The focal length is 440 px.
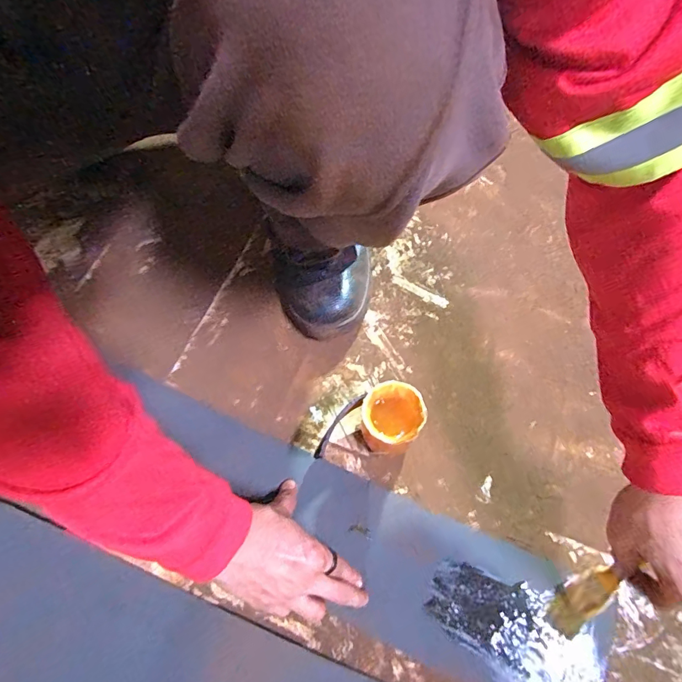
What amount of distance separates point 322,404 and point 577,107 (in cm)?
36.7

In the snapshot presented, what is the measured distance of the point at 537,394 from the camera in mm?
490

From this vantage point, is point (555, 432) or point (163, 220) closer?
point (555, 432)

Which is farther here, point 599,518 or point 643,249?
point 599,518

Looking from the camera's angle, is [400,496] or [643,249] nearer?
[643,249]

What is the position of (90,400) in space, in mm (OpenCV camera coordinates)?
(-141, 35, 264)

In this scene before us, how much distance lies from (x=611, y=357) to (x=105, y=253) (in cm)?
57.6

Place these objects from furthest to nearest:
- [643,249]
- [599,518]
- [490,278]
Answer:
[490,278]
[599,518]
[643,249]

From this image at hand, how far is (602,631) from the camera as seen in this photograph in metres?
0.393

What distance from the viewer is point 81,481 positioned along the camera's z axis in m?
0.254

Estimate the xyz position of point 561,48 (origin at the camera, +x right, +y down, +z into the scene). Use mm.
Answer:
(104, -136, 198)

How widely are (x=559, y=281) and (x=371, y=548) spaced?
41.3 cm

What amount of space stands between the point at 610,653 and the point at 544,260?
0.451 meters

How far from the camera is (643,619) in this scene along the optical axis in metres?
0.397

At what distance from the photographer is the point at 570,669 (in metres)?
0.384

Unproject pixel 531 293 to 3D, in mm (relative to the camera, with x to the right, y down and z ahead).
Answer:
(252, -61, 551)

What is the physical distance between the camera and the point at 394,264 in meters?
0.565

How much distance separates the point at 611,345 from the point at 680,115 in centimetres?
15.2

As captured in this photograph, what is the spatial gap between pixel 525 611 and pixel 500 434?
0.565ft

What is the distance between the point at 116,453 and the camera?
266 mm

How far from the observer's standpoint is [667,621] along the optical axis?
0.396 m

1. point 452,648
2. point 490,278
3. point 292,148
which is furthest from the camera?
point 490,278

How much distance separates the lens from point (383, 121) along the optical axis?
0.546ft
